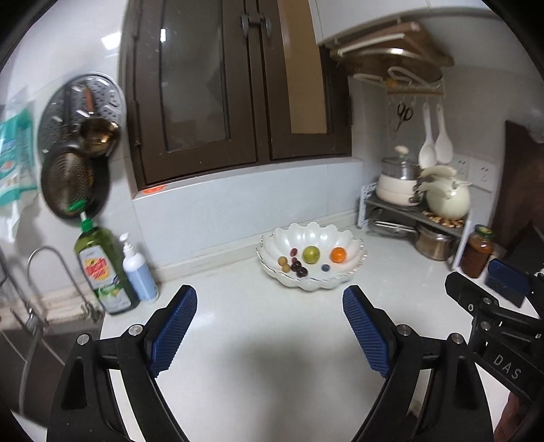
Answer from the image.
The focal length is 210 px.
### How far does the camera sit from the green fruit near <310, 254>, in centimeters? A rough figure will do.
Approximately 54 cm

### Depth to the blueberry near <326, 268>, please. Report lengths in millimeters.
Approximately 515 mm

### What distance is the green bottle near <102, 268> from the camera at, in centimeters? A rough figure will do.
Approximately 35 cm

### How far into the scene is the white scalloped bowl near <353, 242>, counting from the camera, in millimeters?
Approximately 547 mm

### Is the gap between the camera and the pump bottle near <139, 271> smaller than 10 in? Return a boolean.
False

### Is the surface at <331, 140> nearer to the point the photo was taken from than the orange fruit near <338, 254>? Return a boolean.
False

